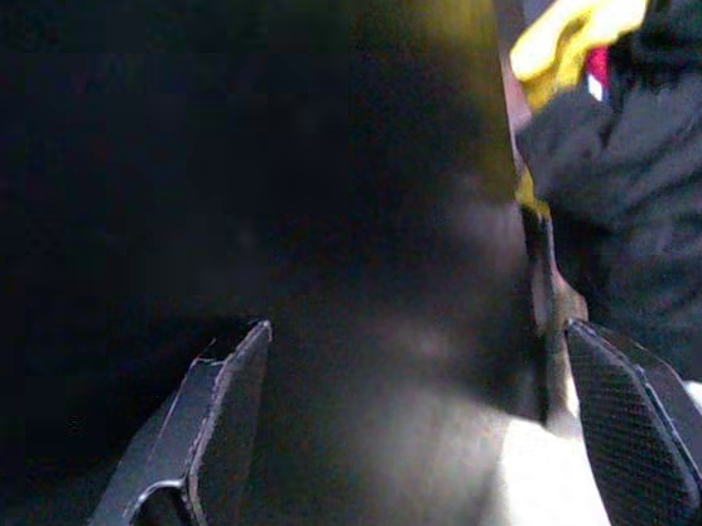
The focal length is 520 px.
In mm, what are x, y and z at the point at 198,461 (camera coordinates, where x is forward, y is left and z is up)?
(69, 21, -27)

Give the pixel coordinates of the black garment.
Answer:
(652,213)

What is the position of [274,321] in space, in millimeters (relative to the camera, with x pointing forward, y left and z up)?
(108, 16, -12)

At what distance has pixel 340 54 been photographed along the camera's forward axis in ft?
0.383

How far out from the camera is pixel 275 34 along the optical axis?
0.335 feet

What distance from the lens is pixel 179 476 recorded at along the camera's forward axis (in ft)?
0.213

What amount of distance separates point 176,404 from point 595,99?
26.2 cm

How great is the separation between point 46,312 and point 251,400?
0.036m

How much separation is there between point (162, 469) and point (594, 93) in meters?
0.275

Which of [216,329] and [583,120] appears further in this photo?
[583,120]

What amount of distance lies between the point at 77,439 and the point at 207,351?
0.024 metres

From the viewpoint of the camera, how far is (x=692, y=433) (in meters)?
0.069

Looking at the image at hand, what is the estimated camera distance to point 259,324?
9.9 centimetres

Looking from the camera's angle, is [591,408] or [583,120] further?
[583,120]

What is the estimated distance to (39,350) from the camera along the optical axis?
0.077 metres

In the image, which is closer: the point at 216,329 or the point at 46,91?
the point at 46,91

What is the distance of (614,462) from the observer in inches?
3.36

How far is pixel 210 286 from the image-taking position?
0.100 metres
